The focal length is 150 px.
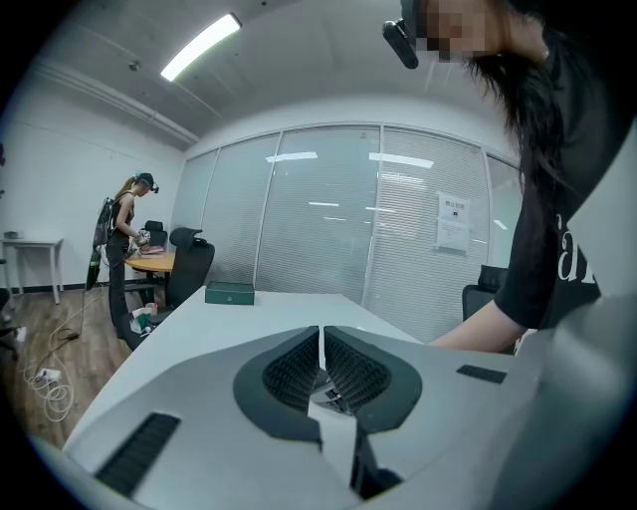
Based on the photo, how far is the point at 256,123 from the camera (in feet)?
4.875

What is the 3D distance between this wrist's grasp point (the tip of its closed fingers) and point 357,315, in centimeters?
76.2

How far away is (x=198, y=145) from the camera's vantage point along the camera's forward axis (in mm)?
1779

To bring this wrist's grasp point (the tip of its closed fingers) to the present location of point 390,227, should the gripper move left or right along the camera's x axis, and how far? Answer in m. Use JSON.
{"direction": "right", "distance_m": 0.561}

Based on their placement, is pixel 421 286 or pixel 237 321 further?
pixel 421 286

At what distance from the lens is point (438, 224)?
3.365 feet

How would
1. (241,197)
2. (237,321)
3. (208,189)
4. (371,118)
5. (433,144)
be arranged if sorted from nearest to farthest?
(237,321) < (433,144) < (371,118) < (241,197) < (208,189)

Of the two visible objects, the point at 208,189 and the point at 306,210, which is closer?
the point at 306,210

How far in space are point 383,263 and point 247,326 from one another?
1037 mm

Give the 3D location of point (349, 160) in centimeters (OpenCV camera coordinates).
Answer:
(27.0, -85.2, 122.3)

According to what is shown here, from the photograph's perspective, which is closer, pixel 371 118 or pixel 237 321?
pixel 237 321

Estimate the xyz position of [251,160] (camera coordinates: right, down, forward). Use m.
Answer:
(-0.801, -1.095, 1.498)

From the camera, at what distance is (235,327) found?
0.486 metres

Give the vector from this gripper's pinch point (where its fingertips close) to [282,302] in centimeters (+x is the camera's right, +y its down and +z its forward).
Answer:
(-22.5, 22.0, 71.4)

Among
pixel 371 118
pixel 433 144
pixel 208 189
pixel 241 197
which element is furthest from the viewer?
pixel 208 189

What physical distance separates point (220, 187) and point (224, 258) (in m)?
0.910

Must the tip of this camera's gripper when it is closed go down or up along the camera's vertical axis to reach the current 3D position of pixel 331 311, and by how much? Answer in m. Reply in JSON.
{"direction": "down", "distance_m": 0.261}

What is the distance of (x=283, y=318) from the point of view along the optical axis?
2.103ft

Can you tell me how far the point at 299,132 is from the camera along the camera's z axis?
135.0 centimetres

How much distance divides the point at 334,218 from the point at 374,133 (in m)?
0.933

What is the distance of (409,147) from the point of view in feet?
3.531

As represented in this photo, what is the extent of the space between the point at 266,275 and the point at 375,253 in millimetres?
1038

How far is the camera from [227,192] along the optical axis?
5.182 feet

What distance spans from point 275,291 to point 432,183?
173.4 centimetres

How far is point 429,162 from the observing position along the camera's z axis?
1035 millimetres

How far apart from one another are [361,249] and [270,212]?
3.088ft

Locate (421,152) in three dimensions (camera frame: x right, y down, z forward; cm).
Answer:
(91.4, -91.9, 105.0)
